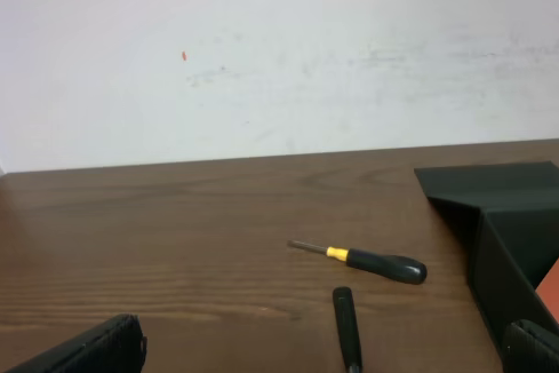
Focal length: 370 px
[request] Is the screwdriver at pixel (397, 268) on the left or right of the gripper as seen in the photo?
[reply] Right.
[request] At what distance from the camera does the screwdriver at pixel (397, 268) appear?
[reply] 34.6 cm.
